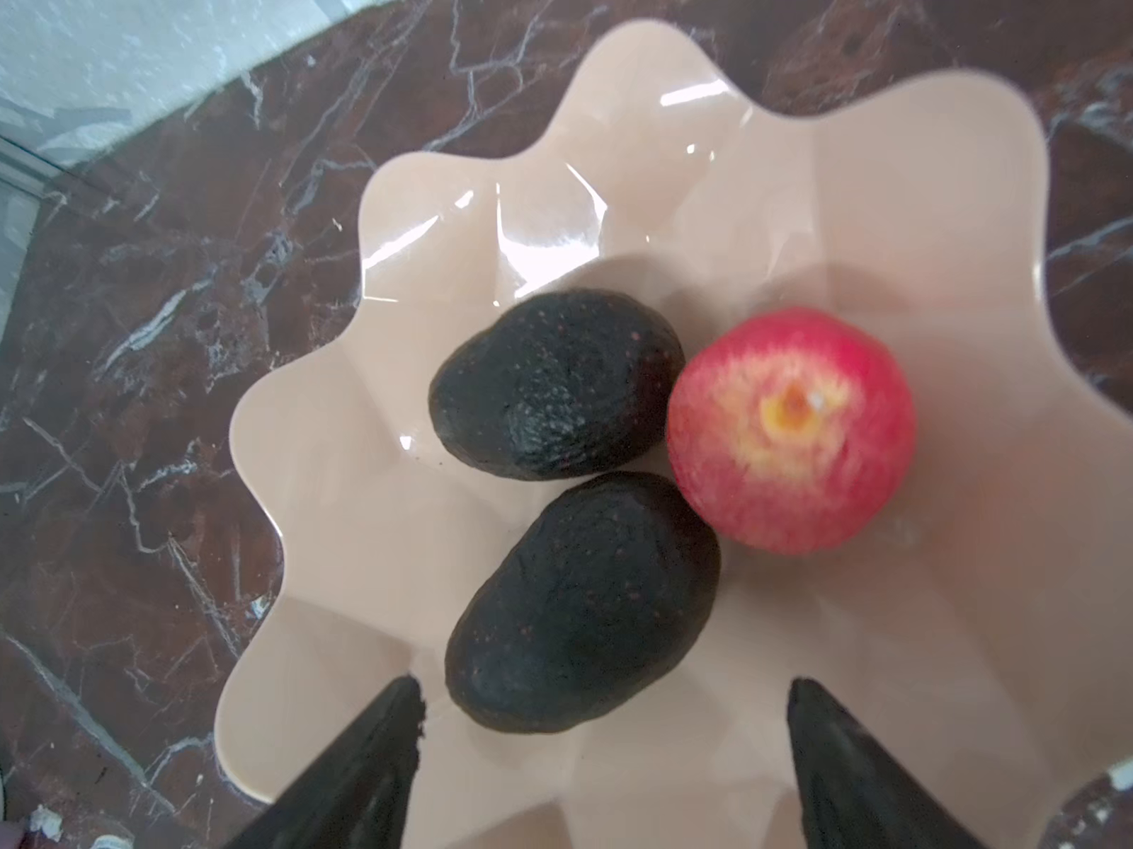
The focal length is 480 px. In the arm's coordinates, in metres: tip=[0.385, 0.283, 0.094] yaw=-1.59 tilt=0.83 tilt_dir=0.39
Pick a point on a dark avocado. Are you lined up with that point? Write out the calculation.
Dark avocado: at (588, 611)
Going straight down, the gripper lands at: (641, 670)
Gap right in the image ≈ -0.011 m
Gap up in the image ≈ 0.014 m
Image right, in the arm's axes = (cos(yaw), sin(yaw)) = (cos(-1.59), sin(-1.59)) = (-0.019, -1.000)
Image up, in the arm's axes = (-sin(yaw), cos(yaw)) = (1.000, -0.019)
Move = gap right · image right + gap up · image up = -0.011 · (-0.019, -1.000) + 0.014 · (1.000, -0.019) = (0.014, 0.011) m
Target = tip + move = (0.385, 0.283) + (0.014, 0.011) = (0.399, 0.294) m
Distance to move = √(0.014² + 0.011²) = 0.018 m
Lined up (within 0.02 m)? 0.018 < 0.02, so yes
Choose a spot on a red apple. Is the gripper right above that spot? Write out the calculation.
Red apple: at (792, 422)
Going straight down, the gripper lands at: (641, 670)
Gap right in the image ≈ 0.041 m
Gap up in the image ≈ 0.053 m
Image right, in the arm's axes = (cos(yaw), sin(yaw)) = (cos(-1.59), sin(-1.59)) = (-0.019, -1.000)
Image up, in the arm's axes = (-sin(yaw), cos(yaw)) = (1.000, -0.019)
Move = gap right · image right + gap up · image up = 0.041 · (-0.019, -1.000) + 0.053 · (1.000, -0.019) = (0.052, -0.042) m
Target = tip + move = (0.385, 0.283) + (0.052, -0.042) = (0.437, 0.241) m
Distance to move = √(0.052² + (-0.042)²) = 0.067 m
Lined up (within 0.02 m)? 0.067 ≥ 0.02, so no
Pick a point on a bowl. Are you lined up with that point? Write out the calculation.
Bowl: at (1051, 614)
Going straight down, the gripper lands at: (641, 670)
Gap right in the image ≈ 0.085 m
Gap up in the image ≈ 0.015 m
Image right, in the arm's axes = (cos(yaw), sin(yaw)) = (cos(-1.59), sin(-1.59)) = (-0.019, -1.000)
Image up, in the arm's axes = (-sin(yaw), cos(yaw)) = (1.000, -0.019)
Move = gap right · image right + gap up · image up = 0.085 · (-0.019, -1.000) + 0.015 · (1.000, -0.019) = (0.013, -0.085) m
Target = tip + move = (0.385, 0.283) + (0.013, -0.085) = (0.398, 0.198) m
Distance to move = √(0.013² + (-0.085)²) = 0.086 m
Lined up (within 0.02 m)? 0.086 ≥ 0.02, so no
